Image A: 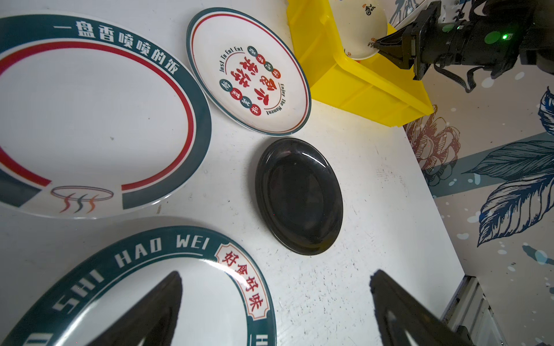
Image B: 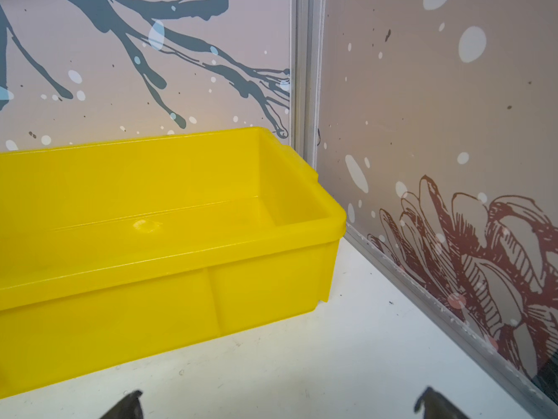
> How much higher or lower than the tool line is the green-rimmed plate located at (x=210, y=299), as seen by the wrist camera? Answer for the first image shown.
Down by 8.9cm
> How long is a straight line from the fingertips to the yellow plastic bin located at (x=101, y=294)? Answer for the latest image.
14.4cm
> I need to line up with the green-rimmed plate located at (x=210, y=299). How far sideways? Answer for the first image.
Left by 5.8cm
